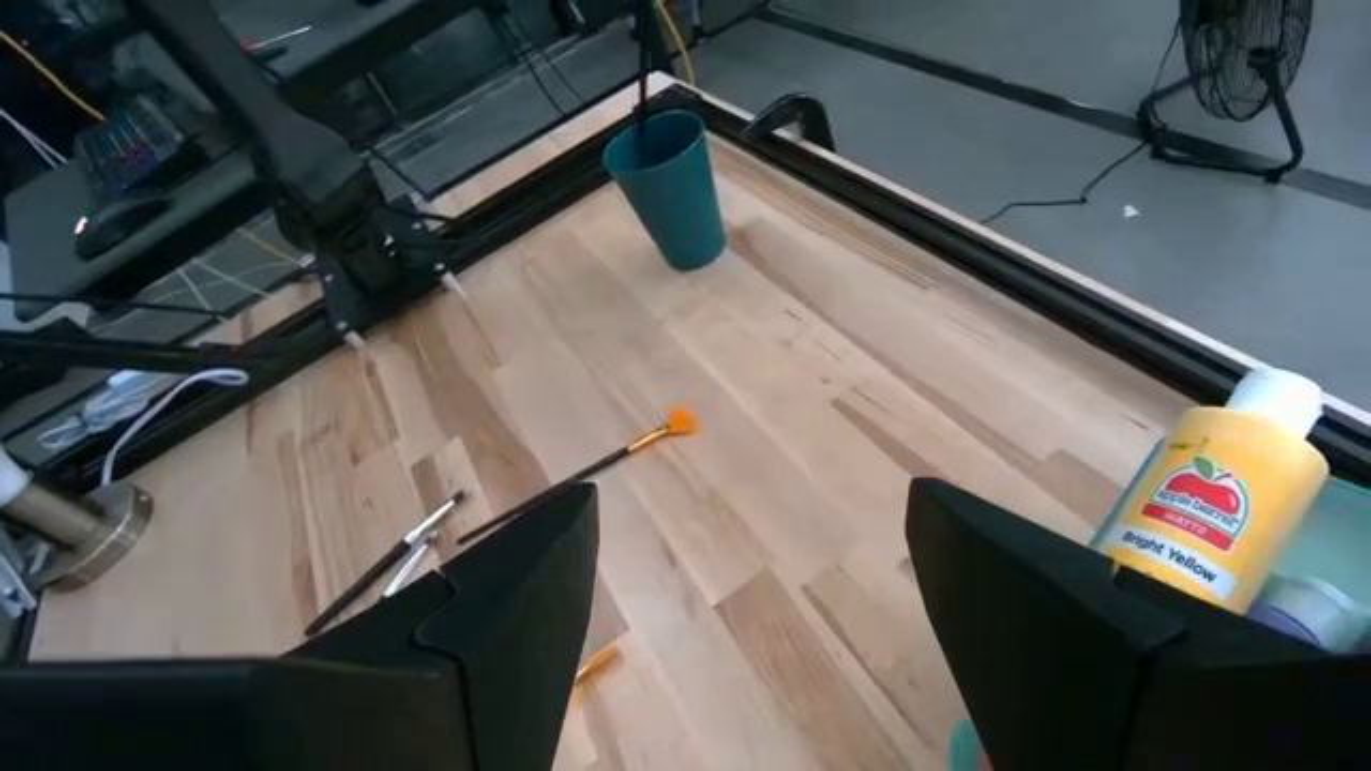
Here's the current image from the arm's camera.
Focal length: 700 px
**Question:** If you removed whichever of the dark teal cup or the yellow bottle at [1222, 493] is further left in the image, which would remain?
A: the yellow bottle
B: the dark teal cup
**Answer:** A

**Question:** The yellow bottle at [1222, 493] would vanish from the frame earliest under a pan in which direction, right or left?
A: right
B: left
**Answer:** B

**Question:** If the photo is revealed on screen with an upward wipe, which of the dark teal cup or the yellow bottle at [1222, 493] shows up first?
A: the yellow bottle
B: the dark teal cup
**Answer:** A

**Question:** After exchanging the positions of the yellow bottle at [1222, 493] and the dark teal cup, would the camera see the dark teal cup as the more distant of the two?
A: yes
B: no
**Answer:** B

